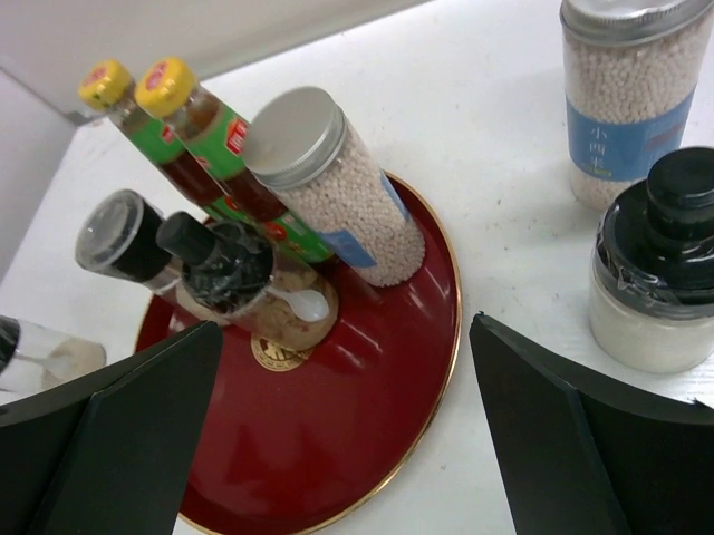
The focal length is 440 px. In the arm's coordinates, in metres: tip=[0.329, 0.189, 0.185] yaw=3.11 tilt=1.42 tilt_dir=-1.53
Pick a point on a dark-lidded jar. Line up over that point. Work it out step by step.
Dark-lidded jar: pixel (653, 255)
Where the gripper would land: (467, 419)
Offset right in the picture ≈ 0.103 m
Offset up in the picture ≈ 0.027 m
Picture right, in the arm's axes = (cos(yaw), sin(yaw)) = (cos(3.11), sin(3.11)) = (-1.000, 0.032)
Picture up, in the arm's axes = (-sin(yaw), cos(yaw)) = (-0.032, -1.000)
Move = offset right × picture right + offset up × picture up = 0.103 × (-1.000, 0.032) + 0.027 × (-0.032, -1.000) = (-0.104, -0.024) m
Target = tip + move = (0.329, 0.189) + (-0.104, -0.024) = (0.225, 0.165) m
Length of the move = √((-0.104)² + (-0.024)²) = 0.107 m
Already lined up (within 0.02 m)? 0.107 ≥ 0.02, so no
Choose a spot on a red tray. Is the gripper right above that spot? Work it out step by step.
Red tray: pixel (310, 431)
Where the gripper would land: (467, 419)
Offset right in the picture ≈ -0.112 m
Offset up in the picture ≈ 0.001 m
Picture right, in the arm's axes = (cos(yaw), sin(yaw)) = (cos(3.11), sin(3.11)) = (-1.000, 0.032)
Picture up, in the arm's axes = (-sin(yaw), cos(yaw)) = (-0.032, -1.000)
Move = offset right × picture right + offset up × picture up = -0.112 × (-1.000, 0.032) + 0.001 × (-0.032, -1.000) = (0.112, -0.005) m
Target = tip + move = (0.329, 0.189) + (0.112, -0.005) = (0.441, 0.184) m
Length of the move = √(0.112² + (-0.005)²) = 0.112 m
Lined up (within 0.02 m)? 0.112 ≥ 0.02, so no
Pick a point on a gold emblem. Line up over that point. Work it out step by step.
Gold emblem: pixel (273, 357)
Where the gripper would land: (467, 419)
Offset right in the picture ≈ -0.148 m
Offset up in the picture ≈ 0.061 m
Picture right, in the arm's axes = (cos(yaw), sin(yaw)) = (cos(3.11), sin(3.11)) = (-1.000, 0.032)
Picture up, in the arm's axes = (-sin(yaw), cos(yaw)) = (-0.032, -1.000)
Move = offset right × picture right + offset up × picture up = -0.148 × (-1.000, 0.032) + 0.061 × (-0.032, -1.000) = (0.146, -0.066) m
Target = tip + move = (0.329, 0.189) + (0.146, -0.066) = (0.475, 0.123) m
Length of the move = √(0.146² + (-0.066)²) = 0.160 m
Already lined up (within 0.02 m)? 0.160 ≥ 0.02, so no
